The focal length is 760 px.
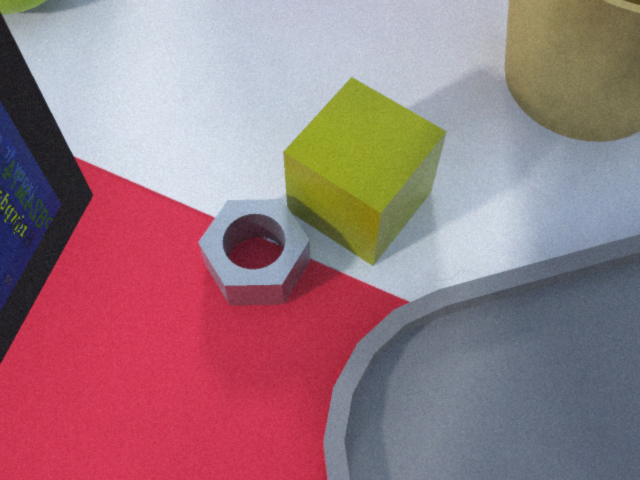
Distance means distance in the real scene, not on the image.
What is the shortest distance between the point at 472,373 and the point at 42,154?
15.8 cm

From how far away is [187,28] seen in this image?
31.9 cm

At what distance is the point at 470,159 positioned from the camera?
29.0cm

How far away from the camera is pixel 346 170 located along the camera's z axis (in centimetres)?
24.2

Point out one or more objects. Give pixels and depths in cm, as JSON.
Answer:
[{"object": "nut", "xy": [247, 226], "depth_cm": 26.6}]

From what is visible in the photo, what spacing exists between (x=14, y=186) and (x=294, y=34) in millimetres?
203

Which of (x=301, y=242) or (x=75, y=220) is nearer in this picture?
(x=75, y=220)

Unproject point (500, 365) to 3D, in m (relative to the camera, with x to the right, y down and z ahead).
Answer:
(0.059, 0.041, 0.249)

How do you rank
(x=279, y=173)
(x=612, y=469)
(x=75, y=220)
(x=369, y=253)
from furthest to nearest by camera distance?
(x=279, y=173), (x=369, y=253), (x=612, y=469), (x=75, y=220)

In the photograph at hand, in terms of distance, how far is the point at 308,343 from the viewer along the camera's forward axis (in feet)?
0.84

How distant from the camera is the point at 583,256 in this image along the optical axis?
0.26m

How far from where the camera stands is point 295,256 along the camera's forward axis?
0.25 metres

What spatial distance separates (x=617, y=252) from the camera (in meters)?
0.26

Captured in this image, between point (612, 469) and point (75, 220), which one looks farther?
point (612, 469)

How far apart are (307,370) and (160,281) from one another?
6.1 centimetres

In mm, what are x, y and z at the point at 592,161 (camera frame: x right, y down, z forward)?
(103, -30, 289)

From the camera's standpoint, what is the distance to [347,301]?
26.4 cm

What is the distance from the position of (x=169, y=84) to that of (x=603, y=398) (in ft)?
0.65
